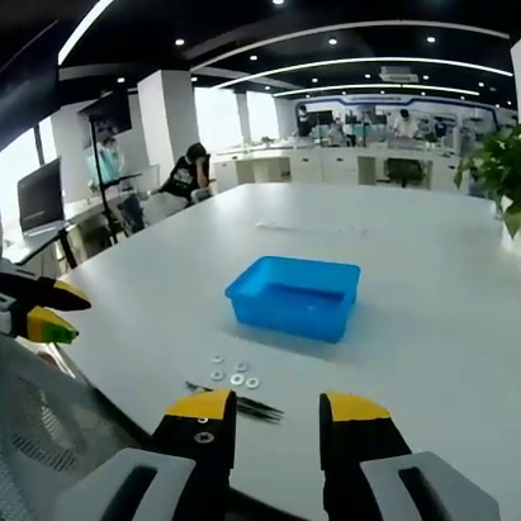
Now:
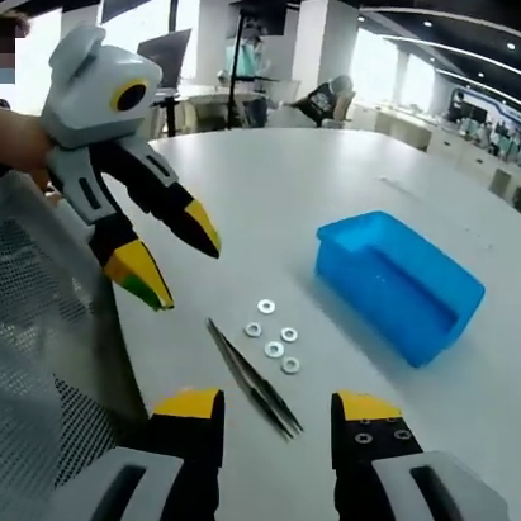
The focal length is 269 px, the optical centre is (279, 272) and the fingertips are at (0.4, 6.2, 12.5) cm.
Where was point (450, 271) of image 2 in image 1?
[330, 270]
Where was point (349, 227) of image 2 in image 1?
[246, 279]
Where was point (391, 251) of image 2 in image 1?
[283, 280]
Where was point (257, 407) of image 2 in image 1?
[242, 414]
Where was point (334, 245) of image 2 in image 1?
[241, 296]
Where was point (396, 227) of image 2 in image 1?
[279, 262]
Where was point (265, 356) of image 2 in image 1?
[233, 386]
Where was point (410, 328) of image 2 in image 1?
[316, 321]
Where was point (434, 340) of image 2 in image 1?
[336, 319]
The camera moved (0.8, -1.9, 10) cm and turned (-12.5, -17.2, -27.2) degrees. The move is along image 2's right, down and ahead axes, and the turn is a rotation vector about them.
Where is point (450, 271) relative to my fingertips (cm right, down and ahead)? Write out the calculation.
In image 1: (330, 270)
Lens distortion: too large to triangulate
Depth ≈ 26.1 cm
Right of the camera ≈ 19.5 cm
Down from the camera ≈ -0.1 cm
Offset = (right, down, depth) − fingertips = (19.5, -0.1, 26.1) − (0.4, 6.2, 12.5) = (19.1, -6.3, 13.6) cm
If I closed now, would that point be between the fingertips? no
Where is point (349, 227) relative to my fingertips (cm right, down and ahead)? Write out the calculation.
In image 1: (246, 279)
Lens distortion: too large to triangulate
Depth ≈ 28.9 cm
Right of the camera ≈ 7.8 cm
Down from the camera ≈ -5.0 cm
Offset = (right, down, depth) − fingertips = (7.8, -5.0, 28.9) − (0.4, 6.2, 12.5) = (7.4, -11.2, 16.4) cm
If I closed now, would that point be between the fingertips? no
